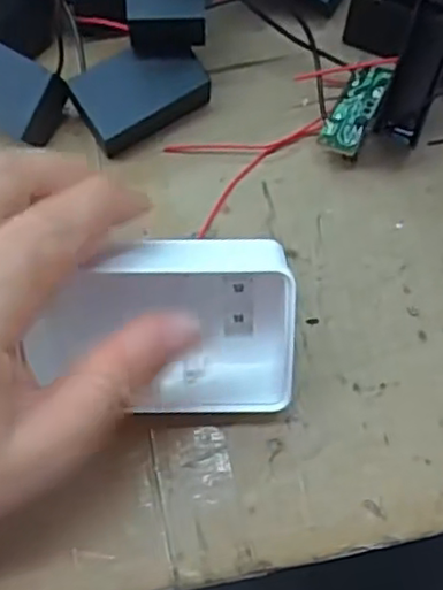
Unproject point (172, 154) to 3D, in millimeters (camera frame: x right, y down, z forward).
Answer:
(-20, -55, 298)

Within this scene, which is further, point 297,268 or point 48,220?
point 297,268

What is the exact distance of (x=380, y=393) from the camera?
0.856 feet

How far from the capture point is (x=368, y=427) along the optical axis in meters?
0.256

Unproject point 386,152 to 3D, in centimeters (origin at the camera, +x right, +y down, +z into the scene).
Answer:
(6.6, -5.6, 29.6)

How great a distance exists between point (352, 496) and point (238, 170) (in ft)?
0.434

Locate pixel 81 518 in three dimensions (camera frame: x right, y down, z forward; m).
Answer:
(-0.048, 0.076, 0.246)

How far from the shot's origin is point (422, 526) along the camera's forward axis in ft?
0.797

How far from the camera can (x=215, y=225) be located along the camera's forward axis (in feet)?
0.939

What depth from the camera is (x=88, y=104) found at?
11.20 inches

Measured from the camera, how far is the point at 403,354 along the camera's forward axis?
26.6 centimetres

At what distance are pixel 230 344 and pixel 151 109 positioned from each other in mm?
97

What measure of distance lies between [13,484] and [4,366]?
3.3cm

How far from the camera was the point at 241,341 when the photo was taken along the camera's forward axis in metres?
0.257

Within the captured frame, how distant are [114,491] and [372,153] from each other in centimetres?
16.4

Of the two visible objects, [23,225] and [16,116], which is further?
[16,116]

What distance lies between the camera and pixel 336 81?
0.982 ft

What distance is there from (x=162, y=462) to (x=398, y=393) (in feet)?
0.287

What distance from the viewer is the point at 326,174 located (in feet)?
0.959

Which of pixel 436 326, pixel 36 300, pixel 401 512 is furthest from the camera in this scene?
pixel 436 326

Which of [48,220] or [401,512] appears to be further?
[401,512]

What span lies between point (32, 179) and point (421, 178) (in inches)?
6.12

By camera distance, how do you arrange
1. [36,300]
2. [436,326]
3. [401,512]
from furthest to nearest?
[436,326] → [401,512] → [36,300]
